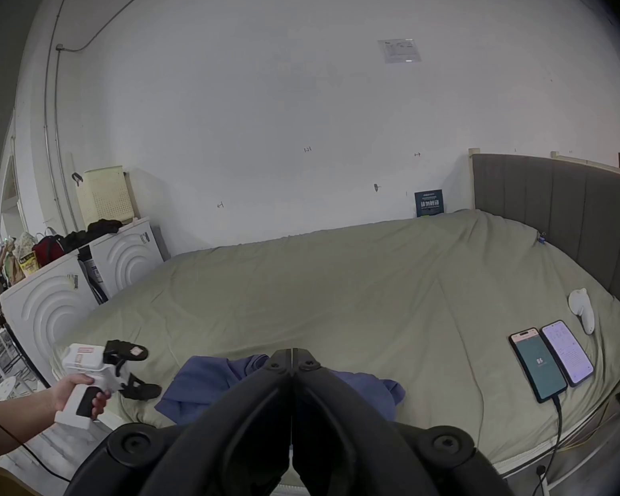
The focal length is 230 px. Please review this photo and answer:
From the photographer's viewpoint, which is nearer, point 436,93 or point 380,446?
point 380,446

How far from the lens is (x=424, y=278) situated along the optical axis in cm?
59.0

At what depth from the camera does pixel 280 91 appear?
3.663 ft

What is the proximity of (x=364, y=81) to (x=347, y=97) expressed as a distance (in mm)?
143

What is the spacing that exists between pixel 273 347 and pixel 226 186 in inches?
46.66

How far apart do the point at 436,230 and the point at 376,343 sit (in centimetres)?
67.8

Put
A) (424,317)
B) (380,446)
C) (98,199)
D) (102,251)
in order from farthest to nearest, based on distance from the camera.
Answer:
(98,199)
(102,251)
(424,317)
(380,446)

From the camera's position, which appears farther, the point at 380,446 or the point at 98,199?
the point at 98,199

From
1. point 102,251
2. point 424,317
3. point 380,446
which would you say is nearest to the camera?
point 380,446

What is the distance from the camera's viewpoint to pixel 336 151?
1.21 metres

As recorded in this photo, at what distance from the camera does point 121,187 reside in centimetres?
132.2

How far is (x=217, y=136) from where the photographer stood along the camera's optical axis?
49.40 inches

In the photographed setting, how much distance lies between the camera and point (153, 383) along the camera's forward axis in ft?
1.23

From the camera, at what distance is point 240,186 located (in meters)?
1.35

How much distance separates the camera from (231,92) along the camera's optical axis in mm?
1140

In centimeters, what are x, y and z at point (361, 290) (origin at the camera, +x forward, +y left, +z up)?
(60.9, -14.4, -11.7)

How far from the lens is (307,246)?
1055 mm

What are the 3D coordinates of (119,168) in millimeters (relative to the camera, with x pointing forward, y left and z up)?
(1310, 1502, 662)

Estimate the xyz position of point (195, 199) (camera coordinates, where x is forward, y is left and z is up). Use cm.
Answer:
(143.0, 79.8, 34.4)

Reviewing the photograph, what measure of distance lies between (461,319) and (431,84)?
1.28 meters

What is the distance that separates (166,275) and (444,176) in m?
1.69

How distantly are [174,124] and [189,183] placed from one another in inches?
17.98

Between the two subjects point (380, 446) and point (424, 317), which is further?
point (424, 317)
